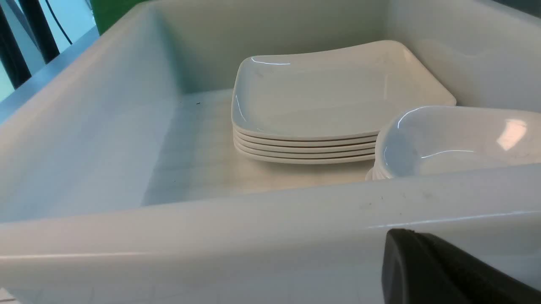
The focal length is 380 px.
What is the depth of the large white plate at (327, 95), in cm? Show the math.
Actual size: about 22.9 cm
Opposite edges: (232, 105), (437, 80)
Apparent size = sqrt((437 - 232)^2 + (105 - 80)^2) = 207 px
Depth = focal length * actual size / apparent size = 380 * 22.9 / 207 = 42.0 cm
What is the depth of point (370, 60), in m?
0.518
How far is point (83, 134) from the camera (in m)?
0.312
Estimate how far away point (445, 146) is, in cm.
28.7
